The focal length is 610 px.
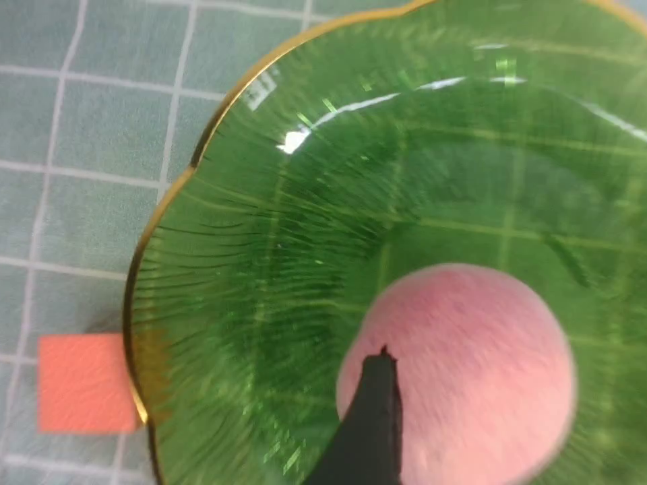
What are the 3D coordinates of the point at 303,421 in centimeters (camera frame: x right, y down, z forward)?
(-0.8, 7.2, 24.4)

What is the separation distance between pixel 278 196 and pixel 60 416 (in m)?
0.11

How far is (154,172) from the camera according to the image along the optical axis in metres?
0.26

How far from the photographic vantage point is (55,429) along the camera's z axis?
0.22m

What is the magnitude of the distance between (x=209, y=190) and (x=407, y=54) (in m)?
0.09

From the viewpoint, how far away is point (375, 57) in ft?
0.72

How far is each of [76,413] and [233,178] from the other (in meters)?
0.10

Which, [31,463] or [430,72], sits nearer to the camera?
[430,72]

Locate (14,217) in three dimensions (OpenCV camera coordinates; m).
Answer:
(-0.131, -0.010, 0.265)

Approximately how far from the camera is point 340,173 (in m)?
0.25

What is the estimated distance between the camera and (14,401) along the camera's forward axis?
10.09 inches

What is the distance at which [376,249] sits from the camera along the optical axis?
0.820 feet

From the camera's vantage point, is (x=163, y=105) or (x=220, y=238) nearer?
(x=220, y=238)

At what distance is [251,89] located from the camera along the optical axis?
221 mm

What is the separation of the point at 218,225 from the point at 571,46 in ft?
0.46

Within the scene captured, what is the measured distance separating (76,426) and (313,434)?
0.289ft

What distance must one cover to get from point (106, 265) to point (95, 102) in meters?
0.07

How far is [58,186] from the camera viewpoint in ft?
0.87

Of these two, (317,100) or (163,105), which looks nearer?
(317,100)

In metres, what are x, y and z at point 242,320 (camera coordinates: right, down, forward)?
(-0.033, 0.032, 0.247)

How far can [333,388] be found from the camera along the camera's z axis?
0.805 ft
